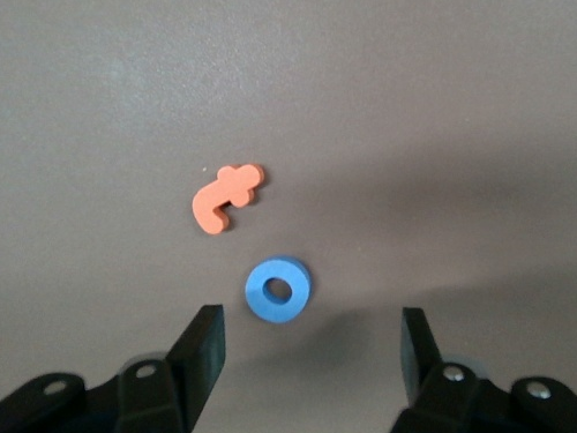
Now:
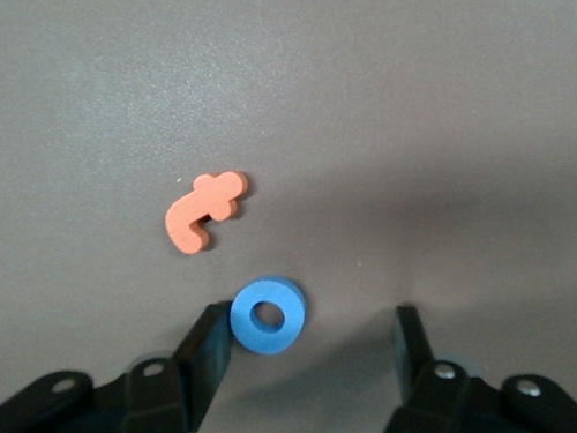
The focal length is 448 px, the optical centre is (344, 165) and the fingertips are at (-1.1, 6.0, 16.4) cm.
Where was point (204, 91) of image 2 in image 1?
[228, 92]
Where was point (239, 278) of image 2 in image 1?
[254, 256]
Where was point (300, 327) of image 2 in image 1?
[306, 300]
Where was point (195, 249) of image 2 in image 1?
[217, 230]
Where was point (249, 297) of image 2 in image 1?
[262, 273]
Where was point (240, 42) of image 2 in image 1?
[262, 49]
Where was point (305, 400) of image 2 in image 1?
[309, 361]
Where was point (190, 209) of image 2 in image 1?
[214, 196]
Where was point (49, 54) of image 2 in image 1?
[94, 54]
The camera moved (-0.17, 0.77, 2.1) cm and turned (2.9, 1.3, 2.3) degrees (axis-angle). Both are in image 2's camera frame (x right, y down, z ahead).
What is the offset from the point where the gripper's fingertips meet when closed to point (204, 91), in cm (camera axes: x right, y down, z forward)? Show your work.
In image 1: (228, 92)
Lens distortion: small
With the camera's turn undone = (228, 92) rotated by (-2.9, -1.3, -2.3) degrees = (216, 120)
Disparity in y = 120 − 91 = 29 px
Pixels from centre = 120 − 165 = -45 px
Depth = (focal length × move down − pixels from centre × move ahead) / disparity = (448 × 0.77 − (-45) × 2.1) / 29 = (344.96 − (-94.5)) / 29 = 439.46 / 29 = 15.2 cm
Right of the camera = (x − centre x) × depth / focal length = (204 − 344) × 15.2 / 448 = -4.8 cm
Down from the camera = (y − centre y) × depth / focal length = (91 − 165) × 15.2 / 448 = -2.5 cm
Offset = (right, down, depth) − fingertips = (-4.8, -2.5, 15.2) − (-1.1, 6.0, 16.4) = (-3.7, -8.5, -1.2) cm
Between the fingers? no
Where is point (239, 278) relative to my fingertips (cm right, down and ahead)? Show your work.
In image 1: (254, 256)
Lens distortion: small
With the camera's turn undone = (254, 256) rotated by (-2.9, -1.3, -2.3) degrees = (246, 284)
Disparity in x = 246 − 239 = 7 px, too small to triangulate
Depth ≈ 15.8 cm
Right of the camera = (x − centre x) × depth / focal length = (239 − 344) × 15.8 / 448 = -3.7 cm
Down from the camera = (y − centre y) × depth / focal length = (278 − 165) × 15.8 / 448 = 4.0 cm
Offset = (right, down, depth) − fingertips = (-3.7, 4.0, 15.8) − (-1.1, 6.0, 16.4) = (-2.6, -2.0, -0.6) cm
Between the fingers? no
